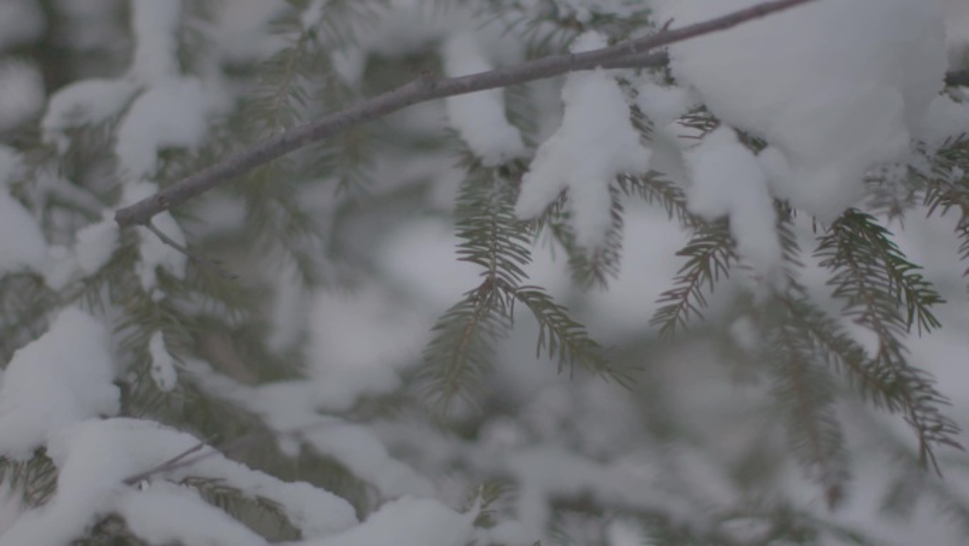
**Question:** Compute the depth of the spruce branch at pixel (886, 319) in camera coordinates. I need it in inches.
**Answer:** 19.2

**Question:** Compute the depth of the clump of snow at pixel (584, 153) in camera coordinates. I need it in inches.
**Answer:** 20.1

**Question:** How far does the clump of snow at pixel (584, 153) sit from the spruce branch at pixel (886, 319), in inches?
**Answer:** 5.7

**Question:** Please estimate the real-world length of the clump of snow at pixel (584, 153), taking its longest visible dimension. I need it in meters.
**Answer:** 0.089

